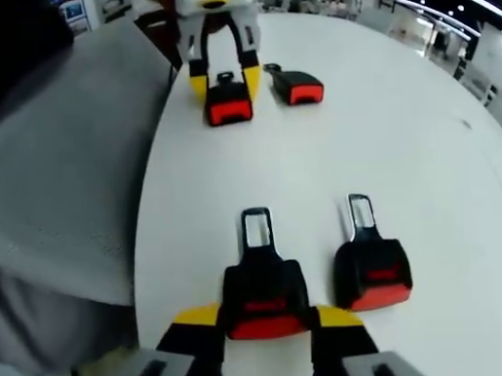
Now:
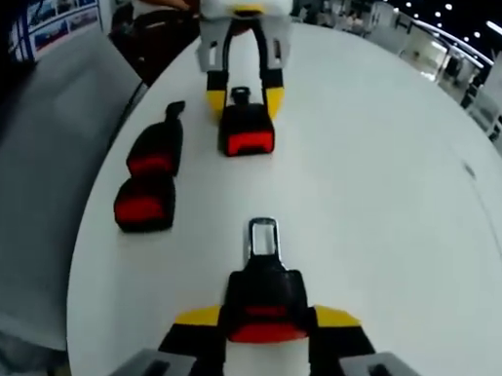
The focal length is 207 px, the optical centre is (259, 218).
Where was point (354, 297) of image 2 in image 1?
[409, 195]
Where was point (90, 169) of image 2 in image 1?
[142, 131]
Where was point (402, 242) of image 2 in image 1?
[427, 163]
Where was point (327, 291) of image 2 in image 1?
[390, 190]
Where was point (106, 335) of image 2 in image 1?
[198, 263]
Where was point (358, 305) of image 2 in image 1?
[413, 201]
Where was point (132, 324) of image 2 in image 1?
[232, 240]
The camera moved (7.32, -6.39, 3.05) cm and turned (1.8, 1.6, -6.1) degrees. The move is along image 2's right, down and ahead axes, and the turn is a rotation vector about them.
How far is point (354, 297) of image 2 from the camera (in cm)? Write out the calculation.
Match in image 1: (409, 195)
Lens distortion: too large to triangulate
Depth ≈ 14.2 cm
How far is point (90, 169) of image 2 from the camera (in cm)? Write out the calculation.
Match in image 1: (142, 131)
Lens distortion: too large to triangulate
Depth ≈ 20.4 cm
